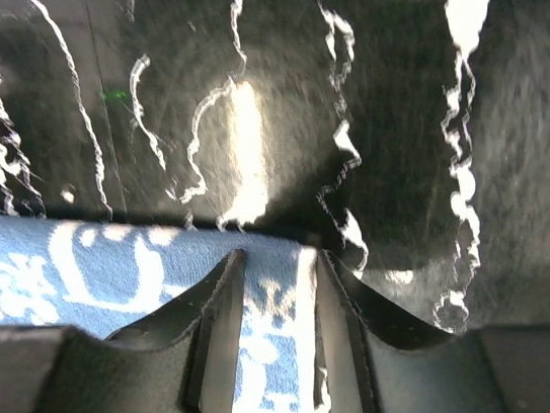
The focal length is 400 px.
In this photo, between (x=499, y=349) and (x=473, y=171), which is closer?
(x=499, y=349)

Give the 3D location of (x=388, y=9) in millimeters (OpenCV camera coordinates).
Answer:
(33, -57, 114)

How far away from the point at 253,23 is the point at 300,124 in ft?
0.114

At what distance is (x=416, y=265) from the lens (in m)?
0.142

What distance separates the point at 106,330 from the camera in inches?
7.18

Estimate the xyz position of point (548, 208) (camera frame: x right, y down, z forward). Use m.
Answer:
(0.086, 0.000, 0.122)

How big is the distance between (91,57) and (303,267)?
0.111 metres

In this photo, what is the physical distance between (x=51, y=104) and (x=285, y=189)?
10.0cm

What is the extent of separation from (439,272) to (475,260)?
0.013 metres

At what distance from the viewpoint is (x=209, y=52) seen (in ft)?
0.437

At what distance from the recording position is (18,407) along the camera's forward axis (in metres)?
0.031

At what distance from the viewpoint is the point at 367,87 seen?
0.124m

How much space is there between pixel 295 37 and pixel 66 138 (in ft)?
0.338

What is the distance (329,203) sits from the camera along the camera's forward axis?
14.2 cm

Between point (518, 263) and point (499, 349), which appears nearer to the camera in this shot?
point (499, 349)

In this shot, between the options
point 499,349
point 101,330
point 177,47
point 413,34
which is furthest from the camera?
point 101,330

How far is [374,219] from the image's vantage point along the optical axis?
0.458ft

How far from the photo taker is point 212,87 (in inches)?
5.43

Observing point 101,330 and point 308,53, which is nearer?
point 308,53

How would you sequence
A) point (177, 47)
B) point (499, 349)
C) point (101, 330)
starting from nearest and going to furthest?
point (499, 349) < point (177, 47) < point (101, 330)

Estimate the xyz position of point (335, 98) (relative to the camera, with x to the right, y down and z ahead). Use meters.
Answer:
(0.020, -0.035, 0.128)

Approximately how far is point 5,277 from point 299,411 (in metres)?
0.152

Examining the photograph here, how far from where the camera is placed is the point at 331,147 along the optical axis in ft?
0.440
